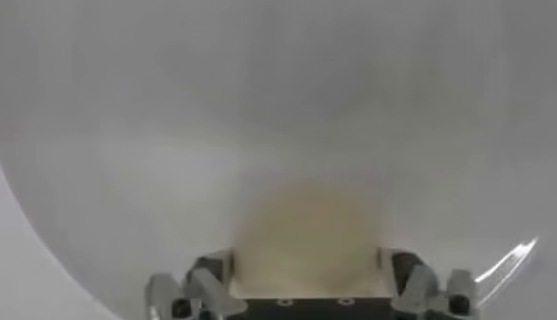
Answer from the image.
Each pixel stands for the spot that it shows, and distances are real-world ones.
* **the spot at (425, 49) → the spot at (492, 9) length:** 43 mm
* **point-to-point distance the spot at (310, 132)–the spot at (451, 161):** 83 mm
* **distance between the spot at (391, 188) and the spot at (60, 88):** 177 mm
